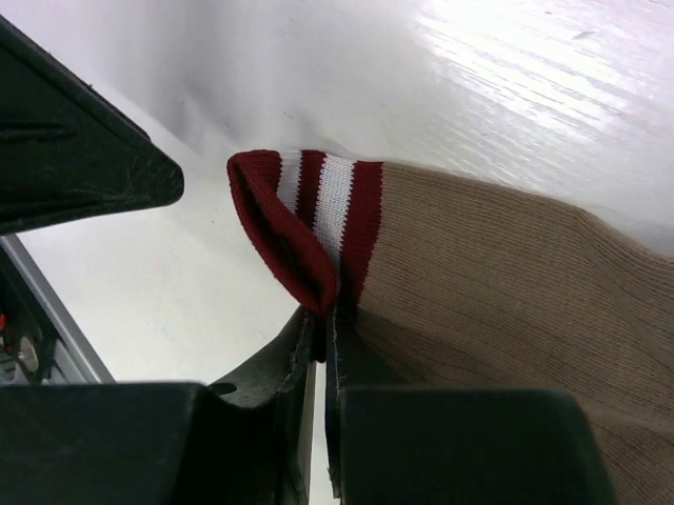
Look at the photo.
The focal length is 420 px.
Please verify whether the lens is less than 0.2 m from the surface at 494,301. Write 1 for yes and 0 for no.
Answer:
1
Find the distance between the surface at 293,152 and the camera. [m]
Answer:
roughly 0.136 m
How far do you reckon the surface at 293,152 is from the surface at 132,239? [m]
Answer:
roughly 0.129 m
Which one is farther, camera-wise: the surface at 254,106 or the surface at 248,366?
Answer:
the surface at 254,106
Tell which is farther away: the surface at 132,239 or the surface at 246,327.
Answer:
the surface at 132,239
